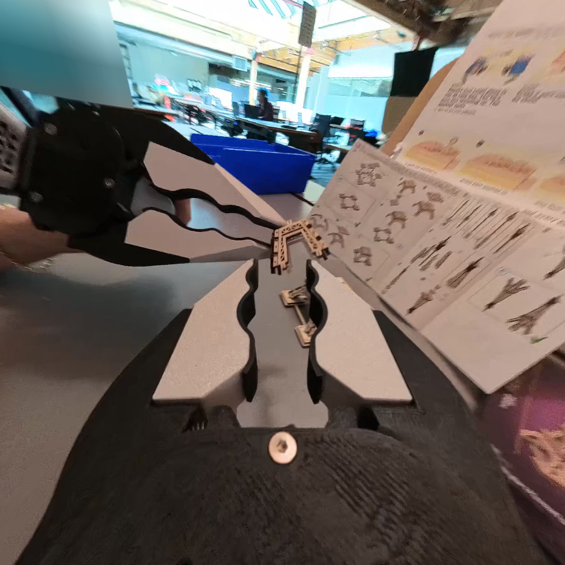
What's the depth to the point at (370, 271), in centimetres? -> 34.2 centimetres
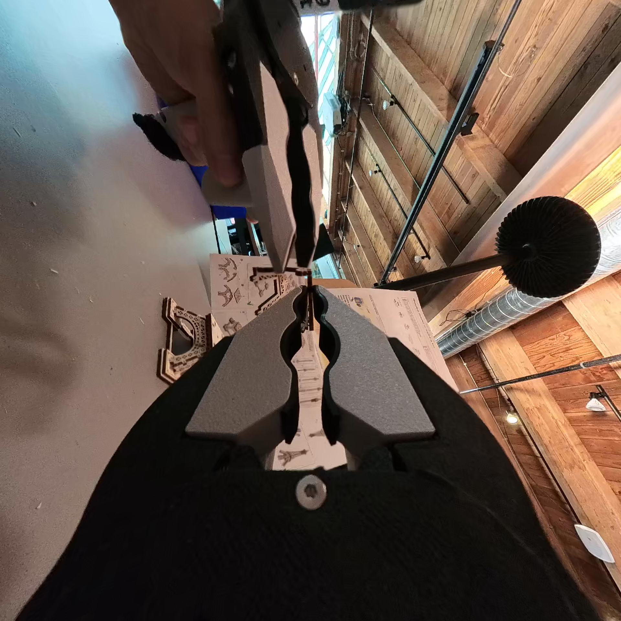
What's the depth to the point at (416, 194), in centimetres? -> 419.3 centimetres
